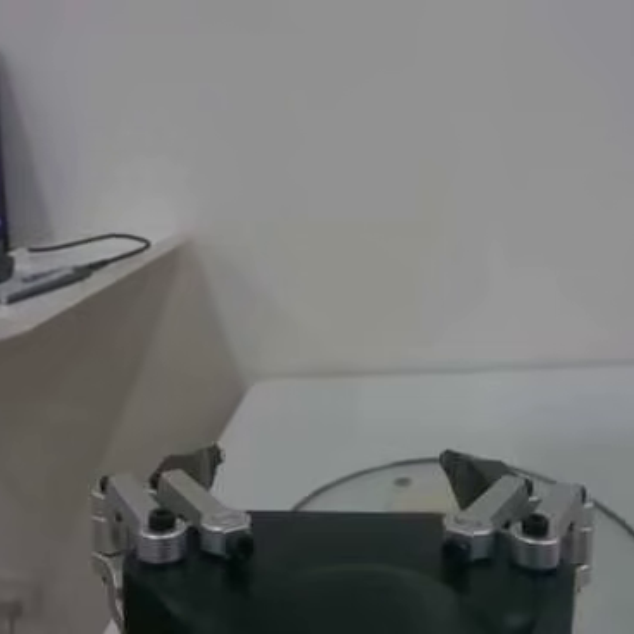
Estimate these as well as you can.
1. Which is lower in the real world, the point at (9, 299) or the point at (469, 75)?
The point at (9, 299)
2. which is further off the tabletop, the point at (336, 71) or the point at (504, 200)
The point at (336, 71)
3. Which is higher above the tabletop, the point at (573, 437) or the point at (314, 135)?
The point at (314, 135)
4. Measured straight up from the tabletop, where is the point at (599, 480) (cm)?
0.0 cm
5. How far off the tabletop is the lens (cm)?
31.4 cm
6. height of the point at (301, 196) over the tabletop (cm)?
22.2 cm
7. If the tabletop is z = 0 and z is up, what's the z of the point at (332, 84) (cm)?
34.2 cm
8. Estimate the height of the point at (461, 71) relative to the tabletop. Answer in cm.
33.8 cm
